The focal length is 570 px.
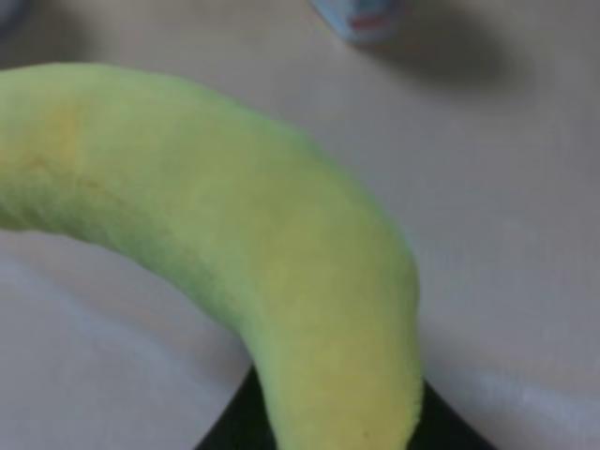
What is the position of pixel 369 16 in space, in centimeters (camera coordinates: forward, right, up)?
(29.6, 3.5, 10.8)

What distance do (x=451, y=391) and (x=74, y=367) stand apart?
181 mm

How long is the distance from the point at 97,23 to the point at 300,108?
0.12 m

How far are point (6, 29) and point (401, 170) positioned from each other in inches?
9.02

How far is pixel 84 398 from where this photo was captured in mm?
272

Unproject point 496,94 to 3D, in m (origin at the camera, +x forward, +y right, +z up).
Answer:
(0.315, 0.106, 0.072)

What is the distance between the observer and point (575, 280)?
291 mm

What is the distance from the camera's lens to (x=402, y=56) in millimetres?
318

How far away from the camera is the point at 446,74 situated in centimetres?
31.6

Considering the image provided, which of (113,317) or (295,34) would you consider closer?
(113,317)

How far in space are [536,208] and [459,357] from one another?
88mm

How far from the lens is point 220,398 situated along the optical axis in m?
0.27

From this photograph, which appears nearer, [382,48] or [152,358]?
[152,358]

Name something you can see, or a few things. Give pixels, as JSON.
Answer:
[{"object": "banana", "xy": [244, 234]}]

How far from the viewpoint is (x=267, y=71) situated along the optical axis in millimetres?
314

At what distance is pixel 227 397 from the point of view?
10.79 inches

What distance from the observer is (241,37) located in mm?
319
